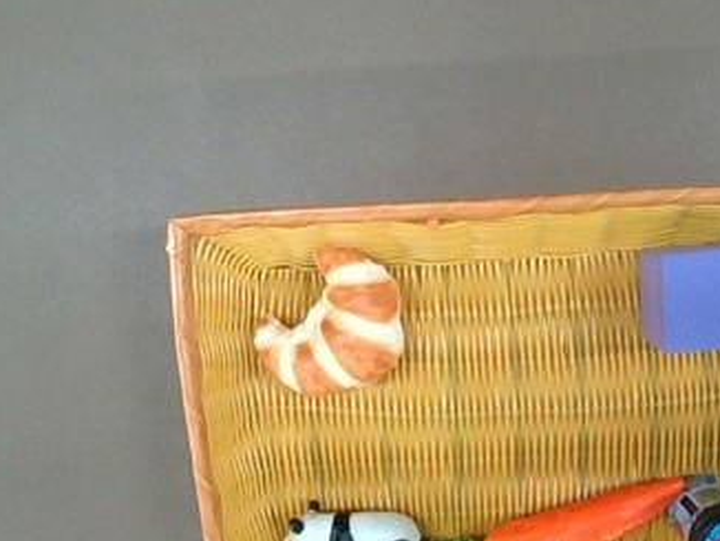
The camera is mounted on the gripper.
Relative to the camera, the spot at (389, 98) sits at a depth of 0.581 m.
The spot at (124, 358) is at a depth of 0.609 m.
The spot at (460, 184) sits 0.577 m from the camera.
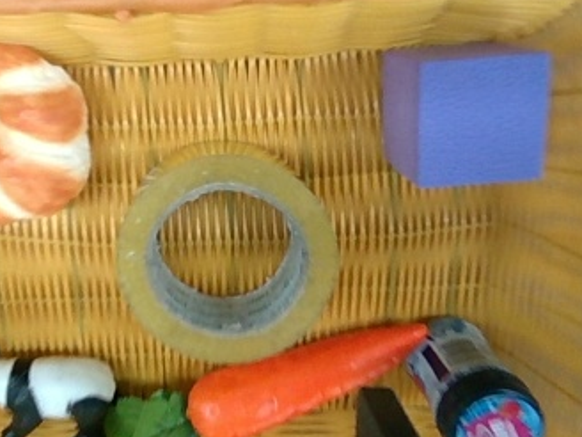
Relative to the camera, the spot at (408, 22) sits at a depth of 0.345 m.
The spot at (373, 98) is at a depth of 0.385 m.
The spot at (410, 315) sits 0.426 m from the camera.
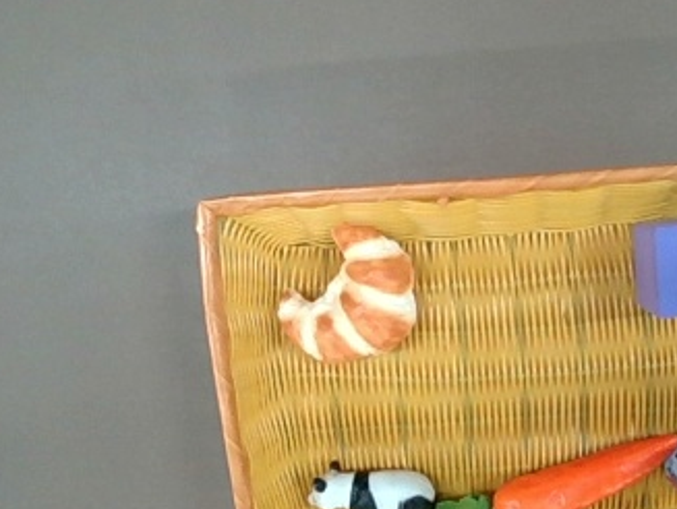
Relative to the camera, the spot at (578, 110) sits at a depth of 0.566 m.
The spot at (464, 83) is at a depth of 0.578 m.
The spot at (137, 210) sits 0.617 m from the camera.
